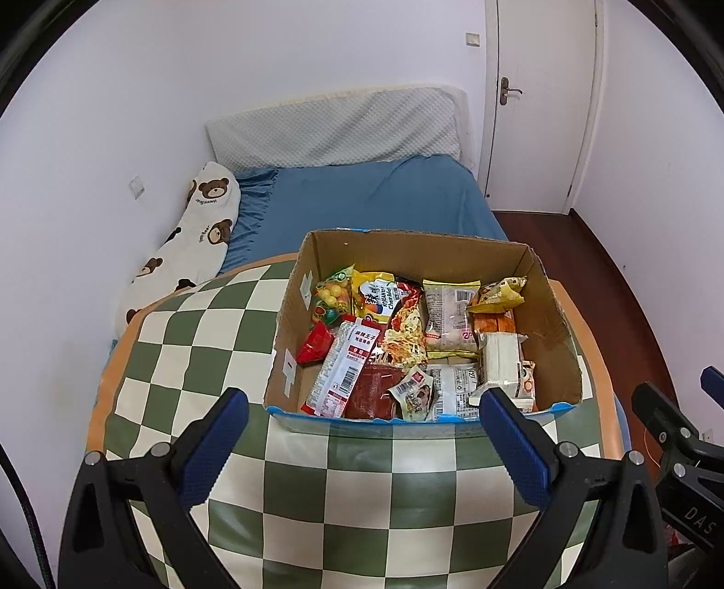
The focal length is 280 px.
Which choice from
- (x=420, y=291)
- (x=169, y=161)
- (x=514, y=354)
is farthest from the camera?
(x=169, y=161)

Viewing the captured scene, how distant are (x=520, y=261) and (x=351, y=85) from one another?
158.7 centimetres

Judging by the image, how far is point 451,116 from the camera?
144.5cm

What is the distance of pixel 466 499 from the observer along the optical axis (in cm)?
26.1

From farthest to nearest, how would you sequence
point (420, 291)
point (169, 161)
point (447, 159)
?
point (447, 159)
point (169, 161)
point (420, 291)

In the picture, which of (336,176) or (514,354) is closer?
(514,354)

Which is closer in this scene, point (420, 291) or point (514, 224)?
point (420, 291)

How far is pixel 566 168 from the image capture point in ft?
5.84

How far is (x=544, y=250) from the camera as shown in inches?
72.58

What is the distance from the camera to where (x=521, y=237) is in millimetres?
1943

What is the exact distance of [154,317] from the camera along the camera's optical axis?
17.78 inches

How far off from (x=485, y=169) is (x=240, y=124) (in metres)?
1.81

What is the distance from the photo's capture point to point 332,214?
4.130 ft

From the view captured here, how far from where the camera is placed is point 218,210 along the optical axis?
4.171 ft

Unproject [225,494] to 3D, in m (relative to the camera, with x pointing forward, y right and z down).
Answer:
(0.280, -0.188, 0.273)

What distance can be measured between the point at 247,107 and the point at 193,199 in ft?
2.31

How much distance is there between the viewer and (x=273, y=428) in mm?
333

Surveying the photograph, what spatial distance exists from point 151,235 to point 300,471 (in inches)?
51.85

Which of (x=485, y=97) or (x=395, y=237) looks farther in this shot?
(x=485, y=97)

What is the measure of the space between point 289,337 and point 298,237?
910 mm

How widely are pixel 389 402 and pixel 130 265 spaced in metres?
1.25

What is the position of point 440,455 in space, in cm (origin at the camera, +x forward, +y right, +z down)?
(30.2, 9.9, 20.1)

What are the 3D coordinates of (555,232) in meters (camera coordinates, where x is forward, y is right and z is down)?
(1.990, 1.688, -0.557)
